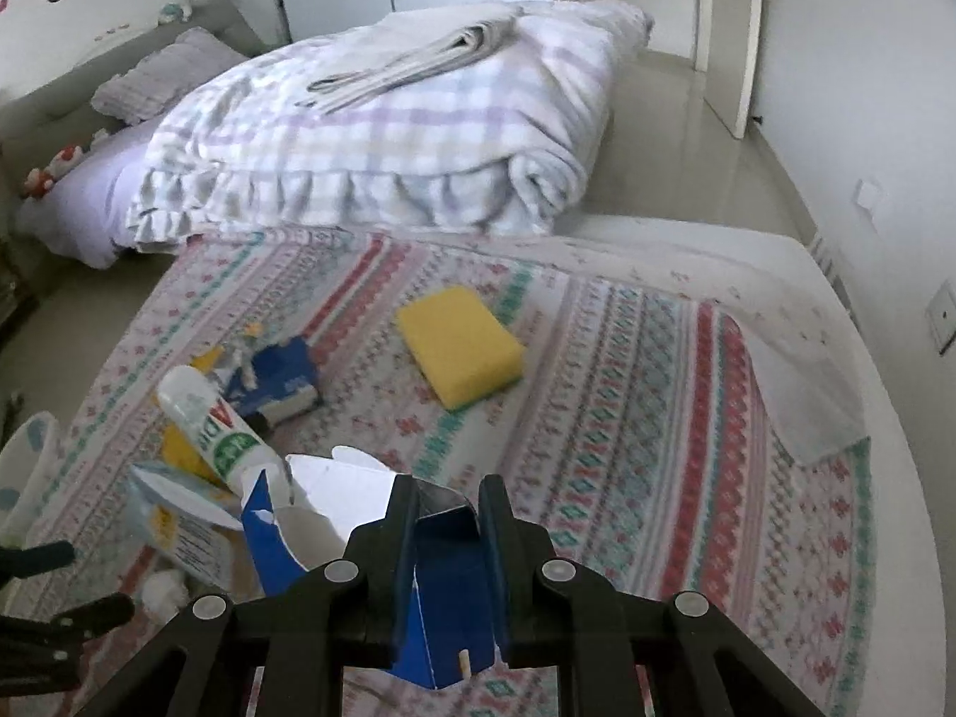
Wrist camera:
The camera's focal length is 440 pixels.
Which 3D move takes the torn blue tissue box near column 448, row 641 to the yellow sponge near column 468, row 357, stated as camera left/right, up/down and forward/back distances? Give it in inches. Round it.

right: 0; up: 3; forward: 7

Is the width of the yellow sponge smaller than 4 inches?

Yes.

